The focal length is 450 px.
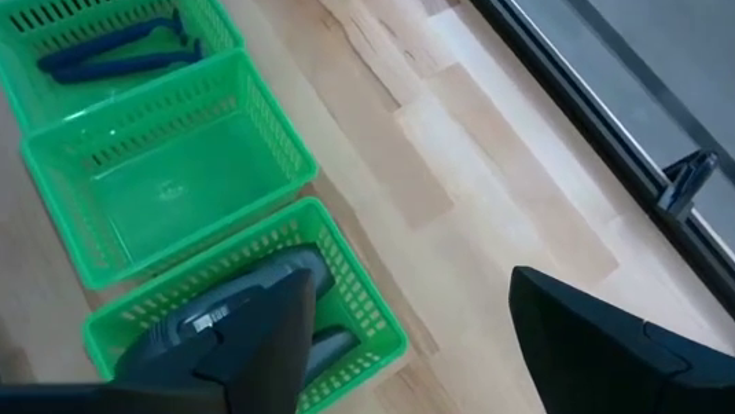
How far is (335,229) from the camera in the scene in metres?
0.28

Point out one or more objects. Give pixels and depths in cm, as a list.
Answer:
- bare green bin [161, 178]: 33.4 cm

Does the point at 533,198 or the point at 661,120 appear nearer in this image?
the point at 533,198

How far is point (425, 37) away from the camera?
0.41 m

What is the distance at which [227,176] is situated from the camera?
34.0 centimetres

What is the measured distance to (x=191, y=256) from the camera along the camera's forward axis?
0.29m

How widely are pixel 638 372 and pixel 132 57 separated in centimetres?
40.3

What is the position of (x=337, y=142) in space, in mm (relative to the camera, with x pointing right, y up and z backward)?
(-24, 52, -365)

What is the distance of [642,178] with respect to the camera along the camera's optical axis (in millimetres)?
364

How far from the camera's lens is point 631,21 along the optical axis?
167.3cm

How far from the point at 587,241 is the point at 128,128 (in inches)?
13.90

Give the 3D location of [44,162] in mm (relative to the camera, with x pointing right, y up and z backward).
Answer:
(-199, 27, -281)

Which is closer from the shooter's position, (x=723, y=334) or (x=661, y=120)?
(x=723, y=334)

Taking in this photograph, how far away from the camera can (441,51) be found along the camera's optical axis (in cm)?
40.8

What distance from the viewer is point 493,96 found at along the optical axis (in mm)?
396

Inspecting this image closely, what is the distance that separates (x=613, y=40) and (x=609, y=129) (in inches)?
60.53

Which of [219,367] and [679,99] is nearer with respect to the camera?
[219,367]

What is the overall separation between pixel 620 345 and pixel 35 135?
0.33 metres
